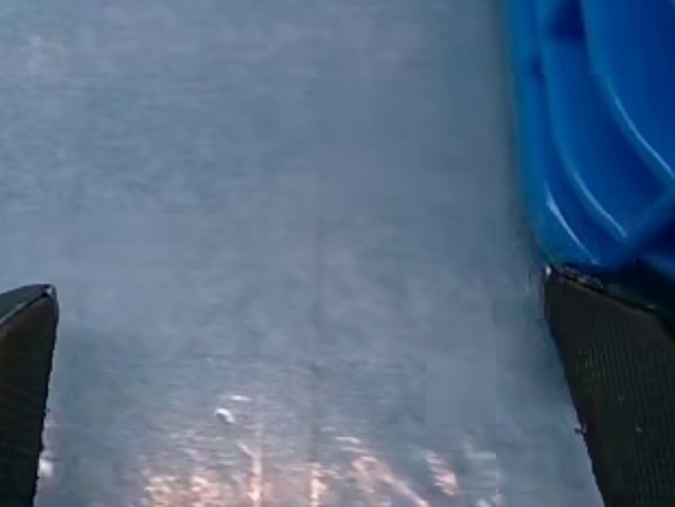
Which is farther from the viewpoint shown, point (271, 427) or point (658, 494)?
point (271, 427)

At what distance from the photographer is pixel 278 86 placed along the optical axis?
0.451ft

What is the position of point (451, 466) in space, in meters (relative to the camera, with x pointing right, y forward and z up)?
(0.014, 0.115, -0.027)

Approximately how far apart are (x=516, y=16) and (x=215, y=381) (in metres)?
0.066

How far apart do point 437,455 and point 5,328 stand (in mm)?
59

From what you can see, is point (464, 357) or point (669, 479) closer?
point (669, 479)

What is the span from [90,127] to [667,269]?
84 mm

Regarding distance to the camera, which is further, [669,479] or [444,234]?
[444,234]

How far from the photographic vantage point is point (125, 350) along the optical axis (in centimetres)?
11.9

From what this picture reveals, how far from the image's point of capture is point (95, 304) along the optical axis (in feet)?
0.399

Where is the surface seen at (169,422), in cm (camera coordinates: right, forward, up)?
(-2.2, 11.5, -2.3)

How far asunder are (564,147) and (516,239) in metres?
0.026

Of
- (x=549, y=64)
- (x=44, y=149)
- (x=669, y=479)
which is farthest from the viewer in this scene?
(x=44, y=149)

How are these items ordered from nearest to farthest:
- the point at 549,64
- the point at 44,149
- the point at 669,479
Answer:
1. the point at 669,479
2. the point at 549,64
3. the point at 44,149

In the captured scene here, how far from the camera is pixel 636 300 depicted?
0.293 feet

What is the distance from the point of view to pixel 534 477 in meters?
0.115

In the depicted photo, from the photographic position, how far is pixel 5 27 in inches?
5.50

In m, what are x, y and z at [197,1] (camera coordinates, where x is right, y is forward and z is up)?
(-0.024, 0.144, 0.043)

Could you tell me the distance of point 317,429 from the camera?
4.58 inches

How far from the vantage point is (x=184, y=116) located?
5.30 inches

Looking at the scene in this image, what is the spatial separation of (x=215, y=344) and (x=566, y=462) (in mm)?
48

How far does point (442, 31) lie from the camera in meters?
0.142
